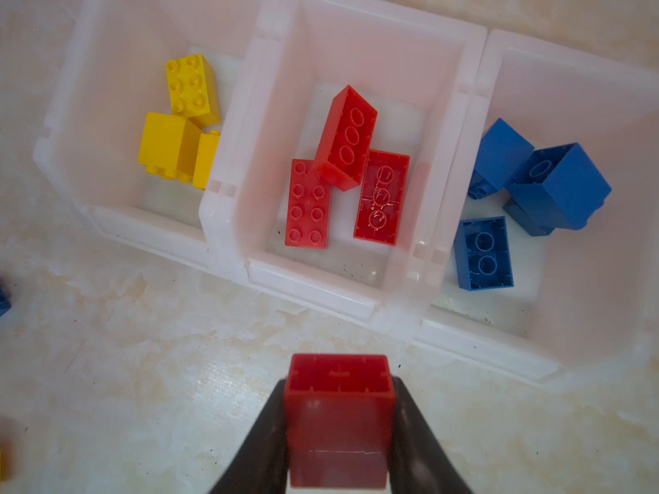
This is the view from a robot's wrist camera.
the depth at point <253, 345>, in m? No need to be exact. Somewhere near 0.24 metres.
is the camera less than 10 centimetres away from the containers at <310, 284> no
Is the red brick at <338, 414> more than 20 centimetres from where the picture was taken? no
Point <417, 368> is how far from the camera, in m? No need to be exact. About 0.23 metres.
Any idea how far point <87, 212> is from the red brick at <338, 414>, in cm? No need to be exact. approx 23 centimetres
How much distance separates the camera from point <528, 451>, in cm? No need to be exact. Its depth is about 22 centimetres.
